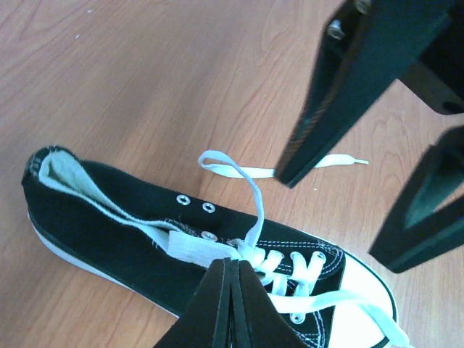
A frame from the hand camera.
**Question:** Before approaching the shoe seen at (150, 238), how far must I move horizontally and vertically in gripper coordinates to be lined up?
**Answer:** 4.4 cm to the left, 2.5 cm down

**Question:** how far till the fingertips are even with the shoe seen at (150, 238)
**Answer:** 5.3 cm

